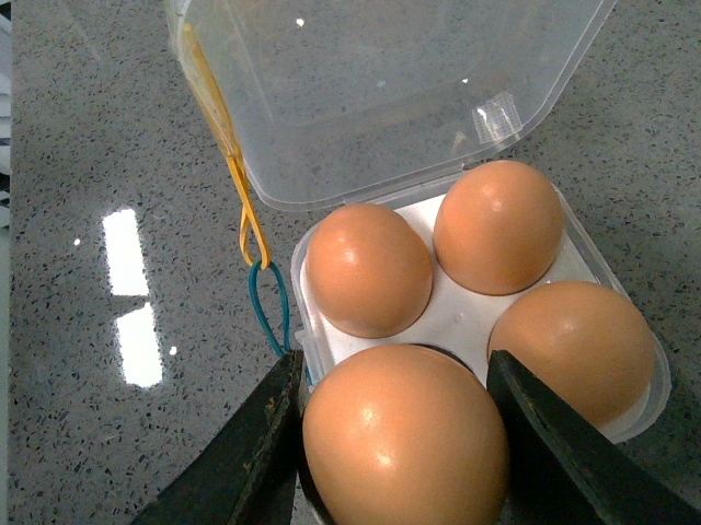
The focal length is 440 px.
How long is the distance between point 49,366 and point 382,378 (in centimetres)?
17.4

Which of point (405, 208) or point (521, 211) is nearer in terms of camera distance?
point (521, 211)

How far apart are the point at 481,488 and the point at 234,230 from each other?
16.6cm

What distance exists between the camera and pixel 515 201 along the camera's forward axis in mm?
129

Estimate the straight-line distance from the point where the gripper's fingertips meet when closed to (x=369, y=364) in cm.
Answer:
1.8

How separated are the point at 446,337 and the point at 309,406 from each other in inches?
2.68

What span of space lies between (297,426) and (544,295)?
0.250ft

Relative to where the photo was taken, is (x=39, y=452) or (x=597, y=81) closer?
(x=39, y=452)

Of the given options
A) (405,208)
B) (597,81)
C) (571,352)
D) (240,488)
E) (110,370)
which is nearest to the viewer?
(240,488)

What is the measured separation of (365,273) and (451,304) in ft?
0.12

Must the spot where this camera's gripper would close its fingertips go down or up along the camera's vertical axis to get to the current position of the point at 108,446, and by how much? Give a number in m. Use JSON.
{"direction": "down", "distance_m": 0.047}

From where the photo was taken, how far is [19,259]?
213mm

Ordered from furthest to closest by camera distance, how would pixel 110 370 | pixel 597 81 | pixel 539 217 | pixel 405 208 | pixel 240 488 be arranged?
pixel 597 81 > pixel 110 370 > pixel 405 208 > pixel 539 217 > pixel 240 488

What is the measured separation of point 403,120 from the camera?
23.7 cm

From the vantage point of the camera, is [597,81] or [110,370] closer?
[110,370]

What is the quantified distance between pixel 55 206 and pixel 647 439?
28.4 centimetres

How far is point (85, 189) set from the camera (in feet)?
0.75

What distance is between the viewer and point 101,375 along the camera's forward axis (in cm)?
18.1

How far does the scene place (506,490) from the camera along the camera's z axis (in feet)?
0.25

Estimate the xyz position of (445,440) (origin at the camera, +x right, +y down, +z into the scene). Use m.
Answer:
(0.015, 0.028, 0.071)

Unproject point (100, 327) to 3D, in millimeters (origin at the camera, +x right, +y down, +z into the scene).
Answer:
(-111, 27, 192)

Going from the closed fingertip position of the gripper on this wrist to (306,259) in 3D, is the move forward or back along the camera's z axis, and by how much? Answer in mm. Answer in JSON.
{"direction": "forward", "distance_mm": 41}

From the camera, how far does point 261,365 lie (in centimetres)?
17.6

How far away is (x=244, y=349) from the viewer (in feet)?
0.59

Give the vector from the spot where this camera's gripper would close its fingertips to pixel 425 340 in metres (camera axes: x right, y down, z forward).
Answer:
(0.016, 0.001, 0.041)

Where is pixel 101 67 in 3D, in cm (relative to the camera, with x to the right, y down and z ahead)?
(-15.9, -12.8, 27.5)

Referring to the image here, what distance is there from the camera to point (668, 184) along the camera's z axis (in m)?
0.20
